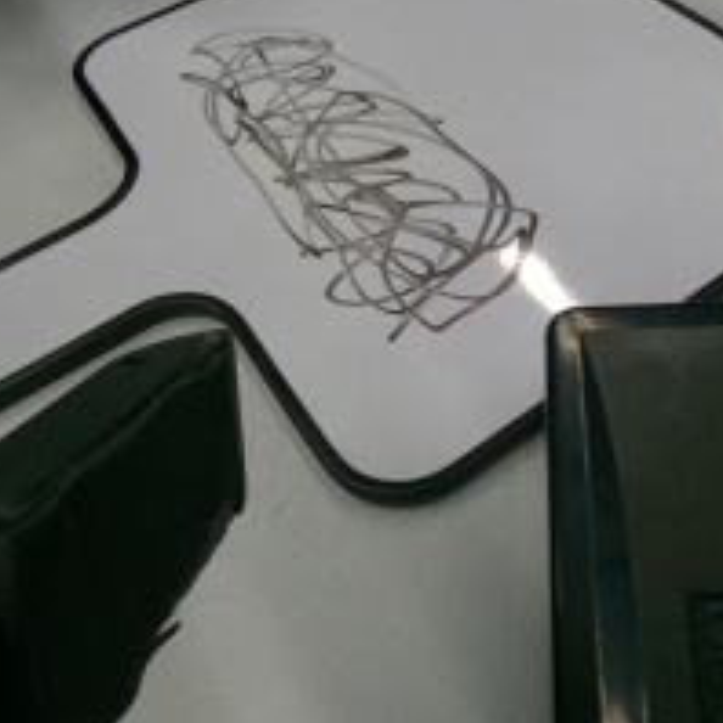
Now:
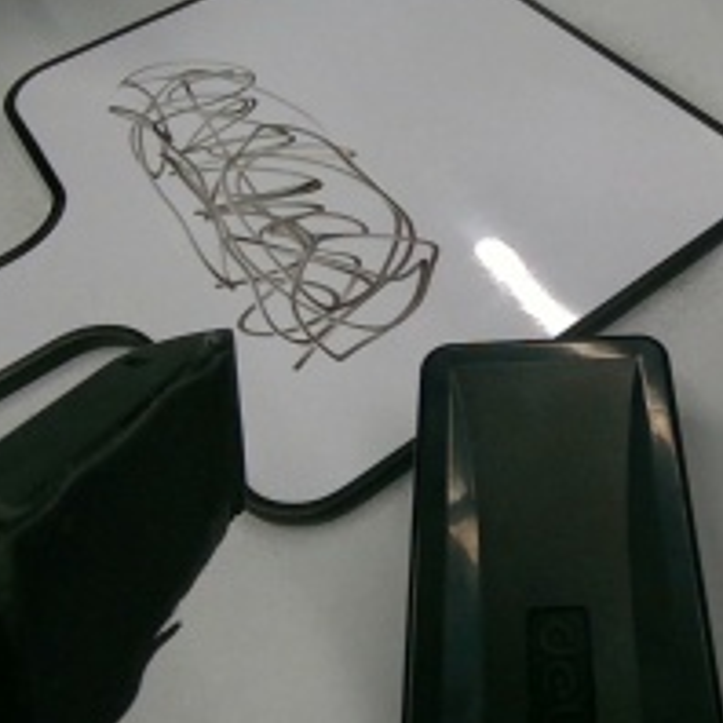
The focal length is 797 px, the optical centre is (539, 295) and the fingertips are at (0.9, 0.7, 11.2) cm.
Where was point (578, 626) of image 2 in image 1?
out of view
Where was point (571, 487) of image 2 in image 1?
out of view
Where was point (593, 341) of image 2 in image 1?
out of view
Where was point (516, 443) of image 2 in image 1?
[659, 415]
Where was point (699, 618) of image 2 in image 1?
out of view
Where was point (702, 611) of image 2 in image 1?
out of view
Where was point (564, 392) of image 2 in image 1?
[707, 361]
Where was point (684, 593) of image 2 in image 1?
out of view
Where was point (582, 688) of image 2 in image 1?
out of view
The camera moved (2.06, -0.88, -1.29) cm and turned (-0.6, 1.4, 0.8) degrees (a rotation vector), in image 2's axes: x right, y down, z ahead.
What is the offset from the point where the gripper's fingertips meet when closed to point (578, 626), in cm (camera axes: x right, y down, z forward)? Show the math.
In image 1: out of view, so can't triangulate
Depth ≈ 12.4 cm
Right of the camera = (x - centre x) × depth / focal length = (578 - 539) × 12.4 / 797 = 0.6 cm
Down from the camera = (y - centre y) × depth / focal length = (626 - 295) × 12.4 / 797 = 5.1 cm
From the fingertips = (right, down, depth) - fingertips = (0.6, 5.1, 12.4) - (0.9, 0.7, 11.2) = (-0.3, 4.4, 1.2) cm
Would the fingertips close on that exact spot? no
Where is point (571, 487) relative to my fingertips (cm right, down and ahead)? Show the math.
In image 1: out of view, so can't triangulate
Depth ≈ 13.8 cm
Right of the camera = (x - centre x) × depth / focal length = (571 - 539) × 13.8 / 797 = 0.6 cm
Down from the camera = (y - centre y) × depth / focal length = (487 - 295) × 13.8 / 797 = 3.3 cm
From the fingertips = (right, down, depth) - fingertips = (0.6, 3.3, 13.8) - (0.9, 0.7, 11.2) = (-0.3, 2.6, 2.6) cm
Would the fingertips close on that exact spot? no
